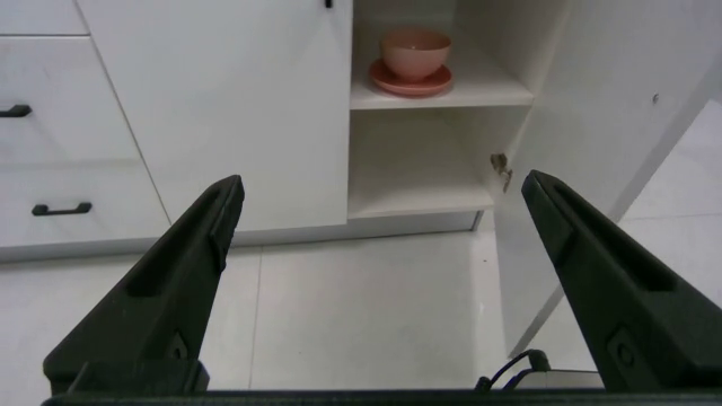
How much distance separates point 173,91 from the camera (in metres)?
0.610

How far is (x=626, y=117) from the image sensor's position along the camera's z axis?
559mm

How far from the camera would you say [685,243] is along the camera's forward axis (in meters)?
1.039

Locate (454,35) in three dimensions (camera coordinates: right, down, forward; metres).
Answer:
(0.241, -0.453, 0.968)

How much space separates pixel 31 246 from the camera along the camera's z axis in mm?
833

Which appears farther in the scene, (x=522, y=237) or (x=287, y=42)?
(x=522, y=237)

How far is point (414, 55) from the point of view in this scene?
69.6 cm

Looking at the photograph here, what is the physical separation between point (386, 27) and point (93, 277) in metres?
0.953

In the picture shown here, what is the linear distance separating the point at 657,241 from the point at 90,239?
56.16 inches

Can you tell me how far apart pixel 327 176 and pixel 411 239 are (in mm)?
308

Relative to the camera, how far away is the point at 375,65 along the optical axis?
0.757m

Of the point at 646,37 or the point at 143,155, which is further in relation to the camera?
the point at 143,155

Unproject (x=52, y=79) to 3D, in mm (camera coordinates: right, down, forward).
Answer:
(-483, -202, 576)

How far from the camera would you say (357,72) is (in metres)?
0.773

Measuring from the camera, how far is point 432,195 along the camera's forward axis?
92.3 cm

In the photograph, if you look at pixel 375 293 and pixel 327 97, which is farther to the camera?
pixel 375 293

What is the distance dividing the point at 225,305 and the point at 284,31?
22.39 inches
